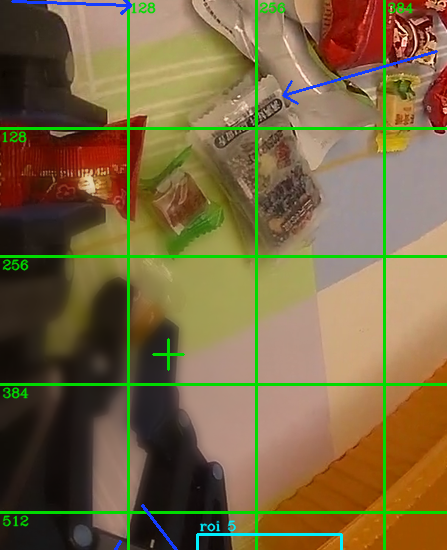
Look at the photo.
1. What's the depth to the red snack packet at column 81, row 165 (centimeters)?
14.0 cm
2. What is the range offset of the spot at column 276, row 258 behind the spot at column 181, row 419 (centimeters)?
4.6 cm
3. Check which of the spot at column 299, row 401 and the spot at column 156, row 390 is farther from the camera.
The spot at column 299, row 401
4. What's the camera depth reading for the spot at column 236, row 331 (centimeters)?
28.2 cm
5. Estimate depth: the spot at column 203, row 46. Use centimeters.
21.9 cm
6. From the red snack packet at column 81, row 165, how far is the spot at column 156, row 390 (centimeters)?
10.6 cm
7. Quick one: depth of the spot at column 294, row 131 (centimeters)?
23.8 cm
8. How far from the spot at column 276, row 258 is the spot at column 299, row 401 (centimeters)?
11.3 cm
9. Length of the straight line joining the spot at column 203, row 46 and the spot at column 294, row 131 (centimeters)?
5.5 cm
